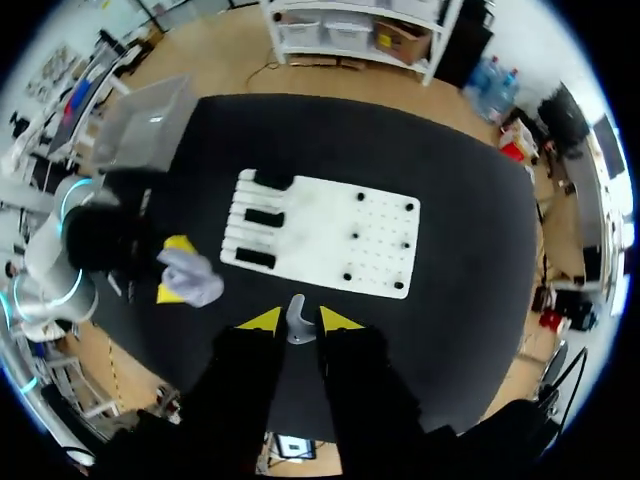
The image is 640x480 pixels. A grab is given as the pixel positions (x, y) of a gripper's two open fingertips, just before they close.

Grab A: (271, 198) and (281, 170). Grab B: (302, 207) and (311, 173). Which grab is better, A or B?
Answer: A

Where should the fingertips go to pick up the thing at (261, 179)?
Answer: [[272, 197], [280, 171]]

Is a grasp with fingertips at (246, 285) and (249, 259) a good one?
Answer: No

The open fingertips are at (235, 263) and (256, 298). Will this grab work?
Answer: No

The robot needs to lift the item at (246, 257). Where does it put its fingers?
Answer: [[257, 270], [262, 244]]

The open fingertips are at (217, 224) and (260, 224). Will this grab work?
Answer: No

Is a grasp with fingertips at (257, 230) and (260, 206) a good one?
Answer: Yes

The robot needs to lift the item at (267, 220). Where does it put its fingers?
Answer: [[264, 233], [270, 206]]

